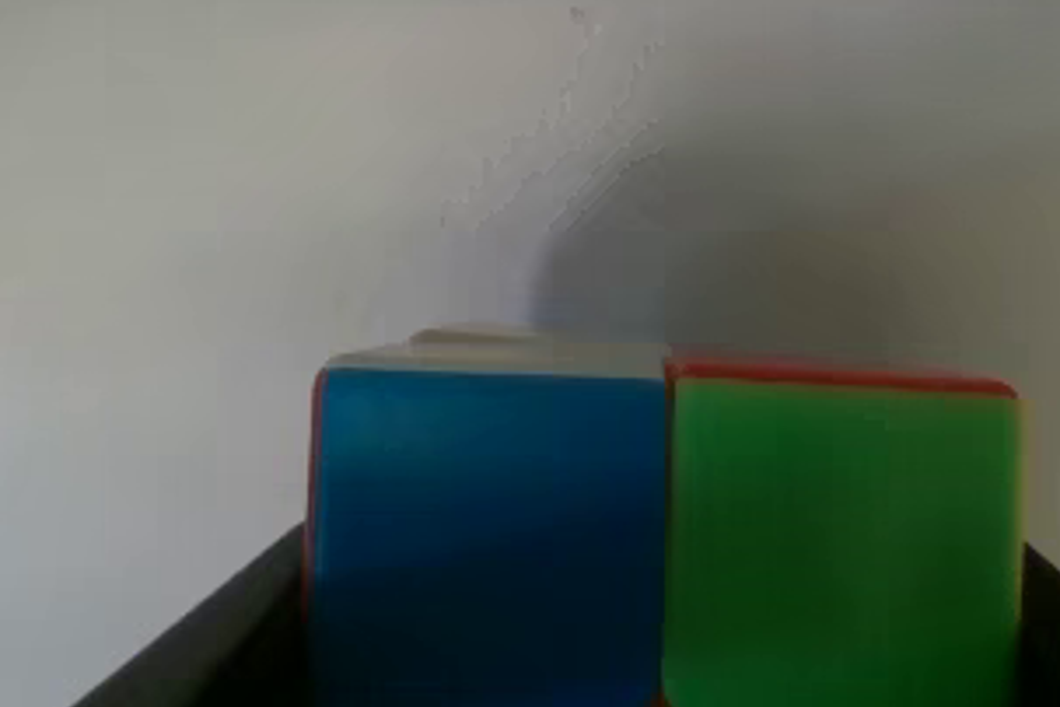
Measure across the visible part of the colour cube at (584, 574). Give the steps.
Physical size ≈ 5.4 cm
Edge pixels: (309, 574), (1016, 574)
Size in the image = 1016 - 309 = 707 px
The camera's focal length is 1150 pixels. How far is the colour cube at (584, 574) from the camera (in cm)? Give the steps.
Depth = focal length · physical size / size in the image = 1150 · 5.4 / 707 = 8.8 cm
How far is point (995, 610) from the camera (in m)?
0.087
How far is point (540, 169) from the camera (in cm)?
17.4
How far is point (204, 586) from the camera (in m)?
0.160
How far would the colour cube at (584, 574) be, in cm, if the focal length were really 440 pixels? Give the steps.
Depth = focal length · physical size / size in the image = 440 · 5.4 / 707 = 3.4 cm
